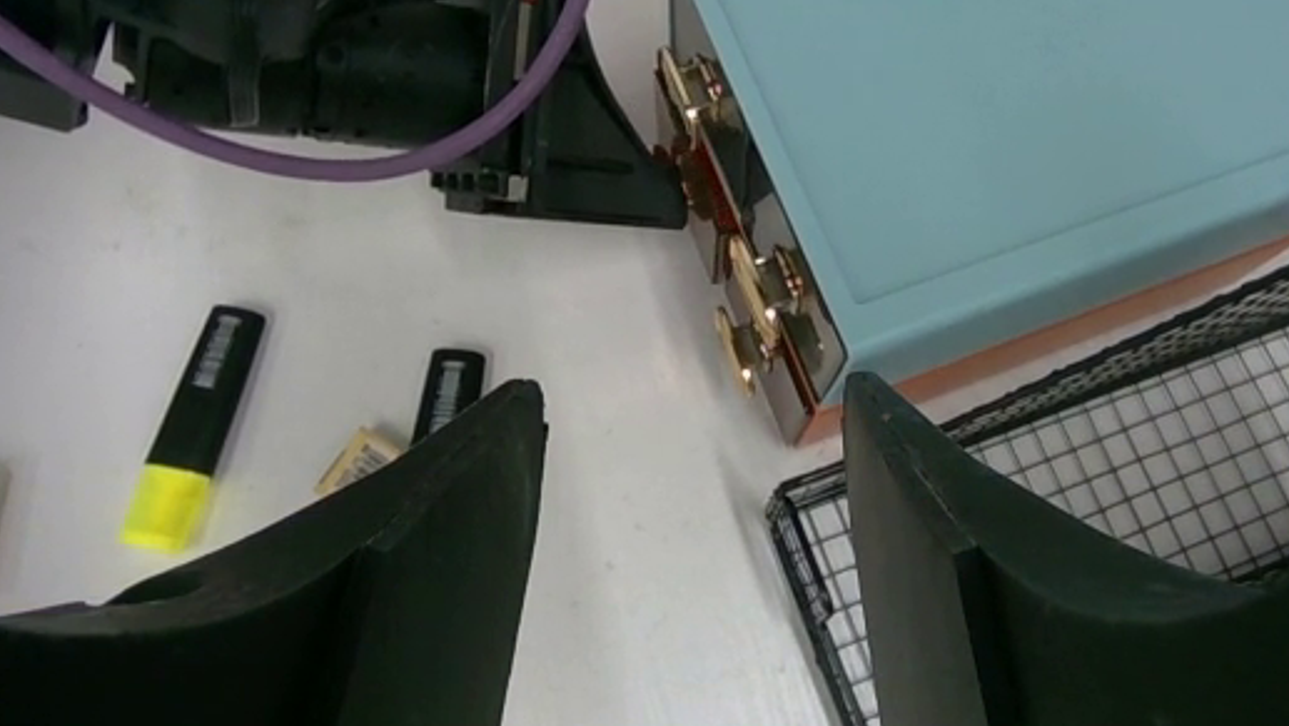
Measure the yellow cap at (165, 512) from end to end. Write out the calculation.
Physical size ~ 3.2 cm
Edge pixels: (154, 547), (180, 469)
Size in pixels = sqrt((180 - 154)**2 + (547 - 469)**2) = 82 px
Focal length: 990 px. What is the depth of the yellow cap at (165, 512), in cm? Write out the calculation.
Distance from the camera = focal length * physical size / size in pixels = 990 * 3.2 / 82 = 38.6 cm
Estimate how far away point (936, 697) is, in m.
0.079
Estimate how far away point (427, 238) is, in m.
0.459
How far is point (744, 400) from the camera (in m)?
0.439
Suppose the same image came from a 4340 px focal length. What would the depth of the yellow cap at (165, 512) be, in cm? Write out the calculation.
Distance from the camera = focal length * physical size / size in pixels = 4340 * 3.2 / 82 = 169.4 cm
